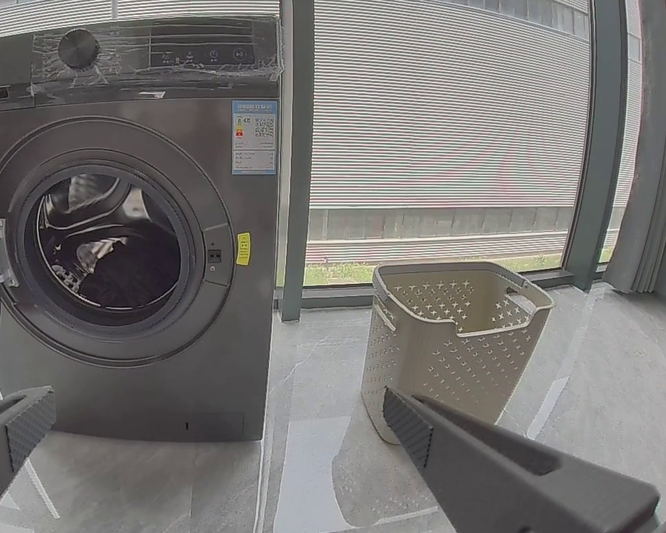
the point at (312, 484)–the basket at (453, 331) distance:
40.5 cm.
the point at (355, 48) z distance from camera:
104.2 cm.
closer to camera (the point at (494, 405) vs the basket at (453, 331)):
The basket at (453, 331).
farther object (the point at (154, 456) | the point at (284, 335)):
The point at (284, 335).
